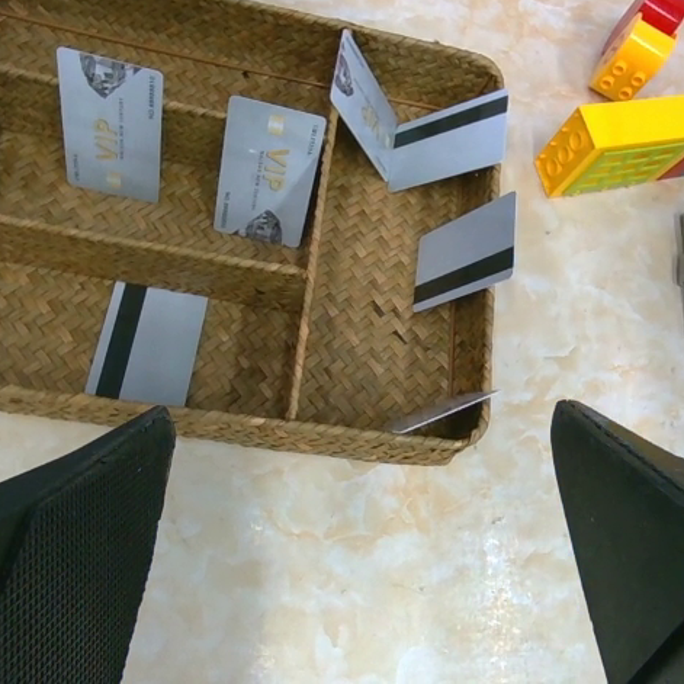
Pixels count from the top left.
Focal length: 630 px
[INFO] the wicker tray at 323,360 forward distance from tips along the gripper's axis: 15 centimetres
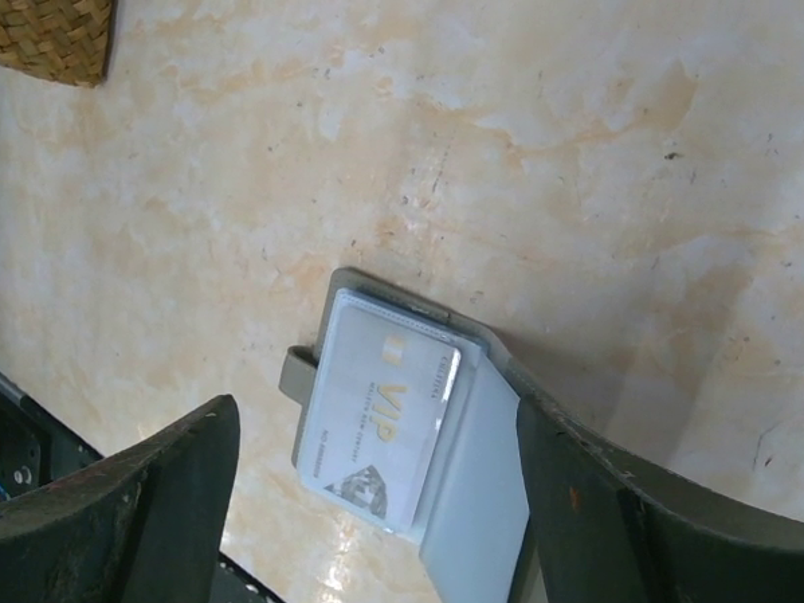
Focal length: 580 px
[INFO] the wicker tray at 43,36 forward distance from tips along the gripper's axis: 22 centimetres
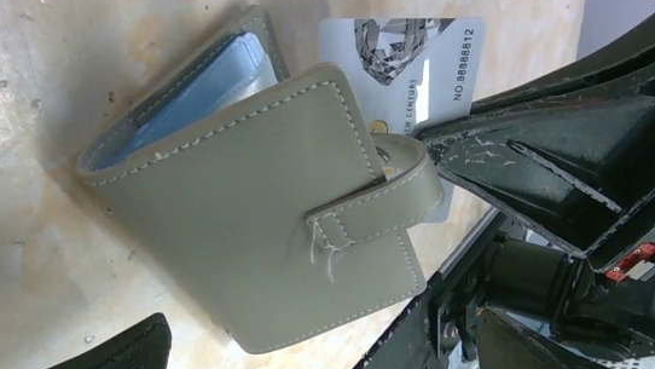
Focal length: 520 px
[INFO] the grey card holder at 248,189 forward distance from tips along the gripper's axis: 2 centimetres
